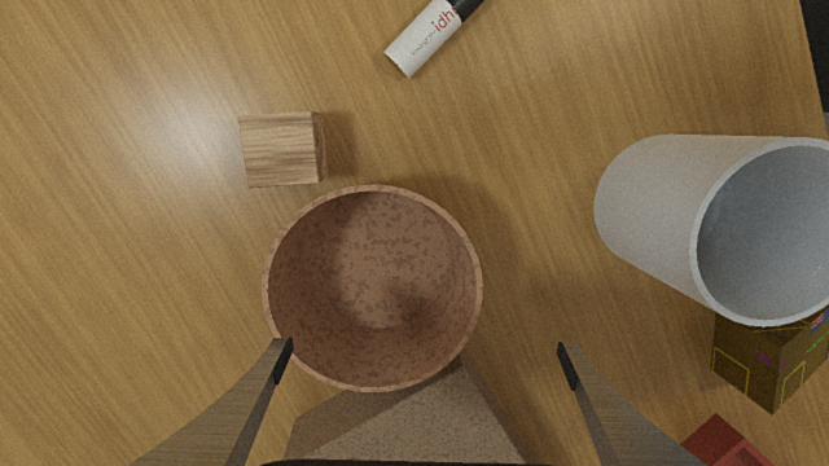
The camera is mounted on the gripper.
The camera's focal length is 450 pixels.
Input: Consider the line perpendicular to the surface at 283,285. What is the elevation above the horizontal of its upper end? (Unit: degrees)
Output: 6°
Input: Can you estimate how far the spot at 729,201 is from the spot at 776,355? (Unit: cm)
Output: 9 cm
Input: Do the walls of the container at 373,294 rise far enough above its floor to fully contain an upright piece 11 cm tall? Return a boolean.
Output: false
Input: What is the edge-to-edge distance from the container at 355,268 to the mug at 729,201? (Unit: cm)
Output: 8 cm
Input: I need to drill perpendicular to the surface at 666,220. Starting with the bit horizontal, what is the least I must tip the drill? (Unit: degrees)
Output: 0°
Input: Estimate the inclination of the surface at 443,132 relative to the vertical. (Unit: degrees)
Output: 90°
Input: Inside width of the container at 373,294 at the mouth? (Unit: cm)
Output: 10 cm
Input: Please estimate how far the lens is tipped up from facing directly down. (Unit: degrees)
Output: 14°
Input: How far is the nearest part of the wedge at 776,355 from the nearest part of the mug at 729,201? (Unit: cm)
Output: 3 cm
